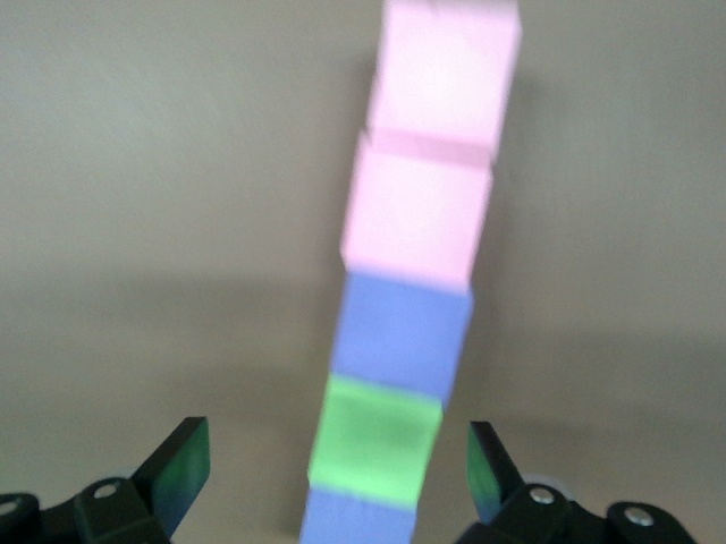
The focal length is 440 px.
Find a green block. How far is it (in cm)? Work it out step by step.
Location: (377, 431)
Opposite edges: (319, 429), (429, 455)
Apparent size = sqrt((429 - 319)**2 + (455 - 429)**2) = 113 px
Real size ~ 5.8 cm
Distance = focal length * real size / apparent size = 440 * 5.8 / 113 = 22.6 cm
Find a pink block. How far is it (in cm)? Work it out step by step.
Location: (416, 210)
Opposite edges: (350, 200), (480, 229)
Apparent size = sqrt((480 - 350)**2 + (229 - 200)**2) = 133 px
Real size ~ 6.2 cm
Distance = focal length * real size / apparent size = 440 * 6.2 / 133 = 20.5 cm
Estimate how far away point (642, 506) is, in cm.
9.8
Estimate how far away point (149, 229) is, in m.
0.28
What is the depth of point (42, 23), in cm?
26.8
